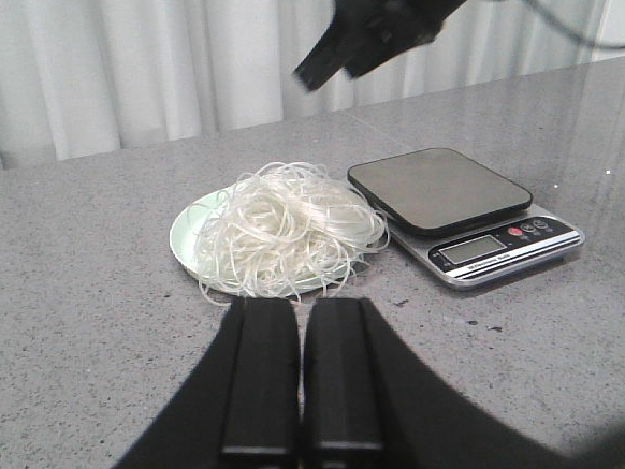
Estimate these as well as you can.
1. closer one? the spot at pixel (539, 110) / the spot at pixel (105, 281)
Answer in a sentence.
It's the spot at pixel (105, 281).
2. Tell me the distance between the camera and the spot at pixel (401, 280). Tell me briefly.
Close to 17.7 inches.
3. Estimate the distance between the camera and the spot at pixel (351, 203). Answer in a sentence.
It's about 17.8 inches away.
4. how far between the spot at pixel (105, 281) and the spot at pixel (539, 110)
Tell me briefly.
~26.8 inches
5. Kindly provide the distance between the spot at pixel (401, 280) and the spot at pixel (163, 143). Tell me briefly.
Just about 16.9 inches.
